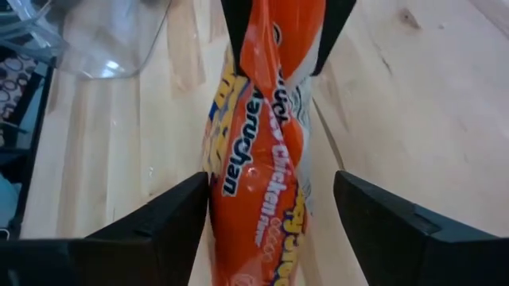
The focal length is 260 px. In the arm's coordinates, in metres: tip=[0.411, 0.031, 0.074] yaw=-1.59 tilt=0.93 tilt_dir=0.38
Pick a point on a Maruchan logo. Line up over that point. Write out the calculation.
Maruchan logo: pixel (241, 158)
Going straight down, the gripper lands at: (277, 187)
Error right in the image ≈ 0.004 m
Error up in the image ≈ -0.002 m
Image right, in the arm's axes = (cos(yaw), sin(yaw)) = (cos(-1.59), sin(-1.59)) = (-0.019, -1.000)
Image up, in the arm's axes = (-sin(yaw), cos(yaw)) = (1.000, -0.019)
Move = error right × image right + error up × image up = 0.004 × (-0.019, -1.000) + (-0.002) × (1.000, -0.019) = (-0.002, -0.004) m
New position = tip + move = (0.411, 0.031) + (-0.002, -0.004) = (0.409, 0.027) m
Length of the move = √((-0.002)² + (-0.004)²) = 0.004 m
Lined up to begin with (within 0.02 m)? 0.004 < 0.02, so yes
